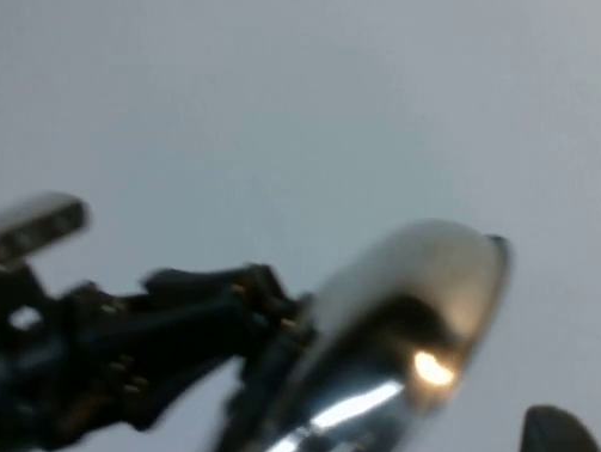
I need to know: is the spot at pixel [424, 162] nearer the camera than the spot at pixel [549, 444] is?
no
Distance of the spot at pixel [213, 153] from the lens? Measure in centimetres.
68.4
Is the spot at pixel [56, 423] farther from the camera than the spot at pixel [23, 62], or is it the other way around?
spot at pixel [23, 62]
Compute the depth of the spot at pixel [477, 12] in camera coordinates. Measure in centimetres.
58.2
What's the depth of the spot at pixel [63, 365] in this frame? Measure in centimetres.
32.2
